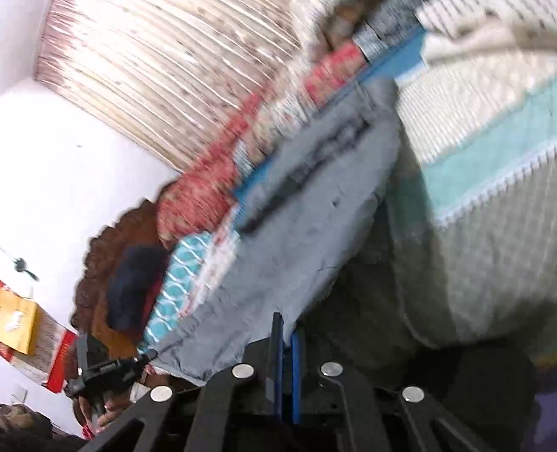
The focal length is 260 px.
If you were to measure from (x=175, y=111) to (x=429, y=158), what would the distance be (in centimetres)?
167.2

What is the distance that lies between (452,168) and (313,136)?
0.942ft

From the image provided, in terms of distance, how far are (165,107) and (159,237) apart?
87.4 centimetres

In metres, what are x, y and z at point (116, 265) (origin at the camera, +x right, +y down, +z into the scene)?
(-0.893, 0.197, 1.224)

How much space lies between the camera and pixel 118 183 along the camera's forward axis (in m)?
1.556

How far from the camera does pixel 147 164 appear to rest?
5.702ft

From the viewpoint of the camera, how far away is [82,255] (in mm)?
1246

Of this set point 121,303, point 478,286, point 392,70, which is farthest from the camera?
point 121,303

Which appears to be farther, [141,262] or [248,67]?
[248,67]

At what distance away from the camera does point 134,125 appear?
63.59 inches

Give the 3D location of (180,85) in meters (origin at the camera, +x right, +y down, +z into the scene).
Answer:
(-0.616, -0.900, 1.390)

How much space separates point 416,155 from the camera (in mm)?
304

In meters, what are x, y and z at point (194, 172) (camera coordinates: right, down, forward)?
(-0.493, -0.320, 1.458)

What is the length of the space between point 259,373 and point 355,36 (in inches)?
35.50

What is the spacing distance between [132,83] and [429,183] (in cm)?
187.7

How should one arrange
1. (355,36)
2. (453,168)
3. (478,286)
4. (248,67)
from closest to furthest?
1. (478,286)
2. (453,168)
3. (355,36)
4. (248,67)

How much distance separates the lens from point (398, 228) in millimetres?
261

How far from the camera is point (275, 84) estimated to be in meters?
1.142

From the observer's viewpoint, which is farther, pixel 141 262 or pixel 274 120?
pixel 141 262

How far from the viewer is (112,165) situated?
1566mm

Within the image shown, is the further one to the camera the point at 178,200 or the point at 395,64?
the point at 178,200

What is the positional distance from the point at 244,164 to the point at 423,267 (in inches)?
36.64

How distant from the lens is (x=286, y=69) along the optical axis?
1.068 metres
